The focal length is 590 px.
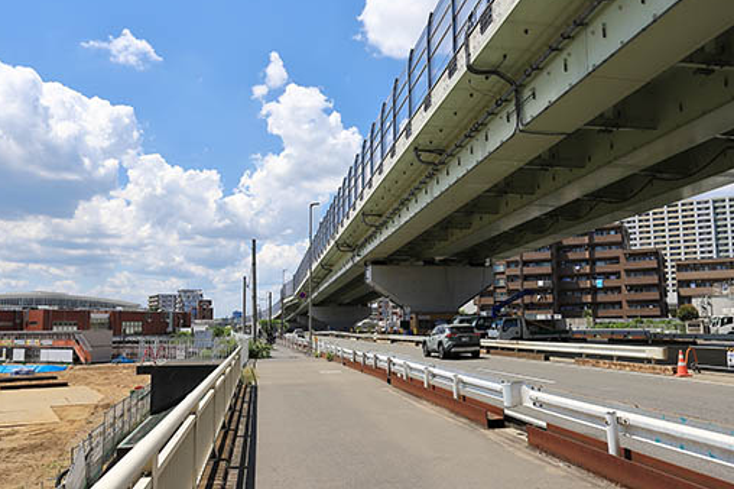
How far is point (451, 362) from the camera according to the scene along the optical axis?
2625 cm

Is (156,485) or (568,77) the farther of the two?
(568,77)

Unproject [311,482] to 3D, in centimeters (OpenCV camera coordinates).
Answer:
(-66, 284, 705)

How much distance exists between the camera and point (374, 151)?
107ft

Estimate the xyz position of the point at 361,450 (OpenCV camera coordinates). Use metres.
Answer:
(-0.07, 3.06, 8.75)

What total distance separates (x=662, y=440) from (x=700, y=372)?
1555cm

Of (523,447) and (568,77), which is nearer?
(523,447)

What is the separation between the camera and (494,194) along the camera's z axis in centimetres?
2811

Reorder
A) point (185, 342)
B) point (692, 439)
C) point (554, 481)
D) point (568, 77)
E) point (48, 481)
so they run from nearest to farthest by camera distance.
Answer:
point (692, 439)
point (554, 481)
point (568, 77)
point (48, 481)
point (185, 342)

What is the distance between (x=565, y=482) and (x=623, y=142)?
14.9 metres

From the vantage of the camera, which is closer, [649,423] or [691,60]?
[649,423]

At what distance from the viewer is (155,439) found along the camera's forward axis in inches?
165

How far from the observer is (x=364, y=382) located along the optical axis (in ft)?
64.7

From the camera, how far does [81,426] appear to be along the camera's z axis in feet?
104

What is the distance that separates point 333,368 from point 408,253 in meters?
24.3

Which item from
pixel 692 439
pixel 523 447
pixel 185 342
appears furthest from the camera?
pixel 185 342

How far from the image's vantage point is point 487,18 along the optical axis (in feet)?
49.9

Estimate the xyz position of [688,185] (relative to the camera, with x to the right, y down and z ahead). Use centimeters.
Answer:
(1280, -233, 2310)

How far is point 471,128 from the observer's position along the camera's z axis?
2095 centimetres

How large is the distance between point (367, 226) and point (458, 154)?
19.7 m

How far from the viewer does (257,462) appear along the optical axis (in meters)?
8.28

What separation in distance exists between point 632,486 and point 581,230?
30.2 m

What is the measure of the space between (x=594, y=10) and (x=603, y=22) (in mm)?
302
